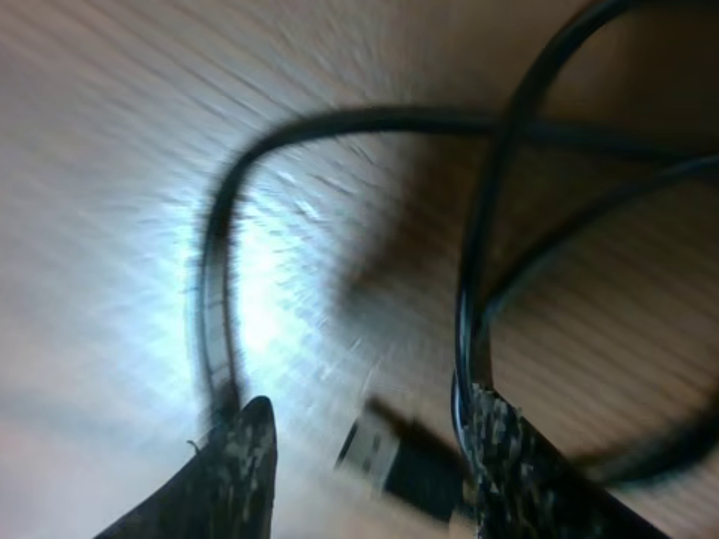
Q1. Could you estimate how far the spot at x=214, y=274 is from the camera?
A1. about 120 millimetres

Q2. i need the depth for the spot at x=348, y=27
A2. about 98 millimetres

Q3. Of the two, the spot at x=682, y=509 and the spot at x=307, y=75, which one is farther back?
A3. the spot at x=682, y=509

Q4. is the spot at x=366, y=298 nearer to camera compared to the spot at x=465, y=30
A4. no

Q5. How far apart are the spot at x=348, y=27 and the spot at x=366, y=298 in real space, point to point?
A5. about 60 millimetres

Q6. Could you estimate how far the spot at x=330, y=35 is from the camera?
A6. about 99 millimetres

